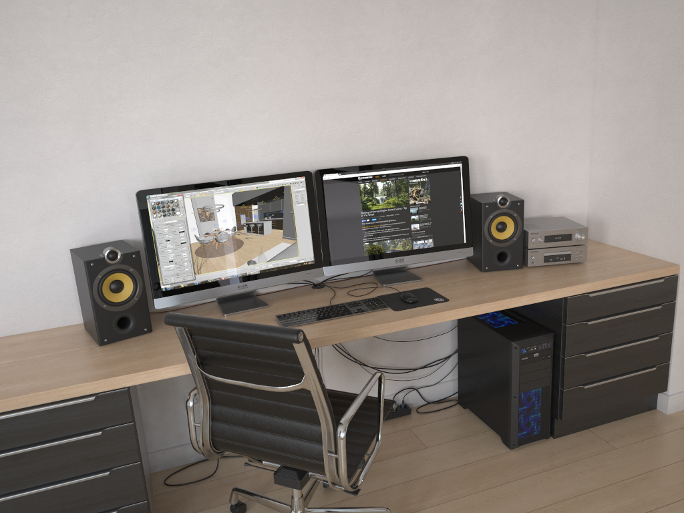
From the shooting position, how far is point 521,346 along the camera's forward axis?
2.52m

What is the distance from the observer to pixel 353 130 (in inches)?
103

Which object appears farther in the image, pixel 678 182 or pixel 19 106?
pixel 678 182

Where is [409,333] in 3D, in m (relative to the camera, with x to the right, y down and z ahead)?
(0.34, 0.39, 2.98)

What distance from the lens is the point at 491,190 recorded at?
9.67ft

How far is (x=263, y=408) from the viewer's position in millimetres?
1866

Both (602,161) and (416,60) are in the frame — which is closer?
(416,60)

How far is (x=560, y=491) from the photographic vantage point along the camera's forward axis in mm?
2374

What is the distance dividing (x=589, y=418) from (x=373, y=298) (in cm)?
123

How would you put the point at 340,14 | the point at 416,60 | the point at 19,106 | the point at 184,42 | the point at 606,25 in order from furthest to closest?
the point at 606,25, the point at 416,60, the point at 340,14, the point at 184,42, the point at 19,106

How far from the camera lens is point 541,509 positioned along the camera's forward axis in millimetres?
2282

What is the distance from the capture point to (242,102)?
7.99 ft

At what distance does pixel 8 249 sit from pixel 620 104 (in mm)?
2785

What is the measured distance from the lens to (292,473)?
2.03m

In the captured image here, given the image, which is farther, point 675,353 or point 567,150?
point 567,150

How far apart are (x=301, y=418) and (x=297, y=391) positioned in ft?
0.35

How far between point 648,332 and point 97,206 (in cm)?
246

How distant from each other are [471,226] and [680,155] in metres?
0.95

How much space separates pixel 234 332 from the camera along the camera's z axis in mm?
1648

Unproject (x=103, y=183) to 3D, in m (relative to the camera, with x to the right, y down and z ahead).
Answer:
(-0.93, -0.29, 2.32)

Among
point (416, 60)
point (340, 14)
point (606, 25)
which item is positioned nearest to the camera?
point (340, 14)

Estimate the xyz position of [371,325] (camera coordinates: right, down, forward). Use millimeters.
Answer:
(111, 258, 2211)

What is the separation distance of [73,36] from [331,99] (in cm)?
102
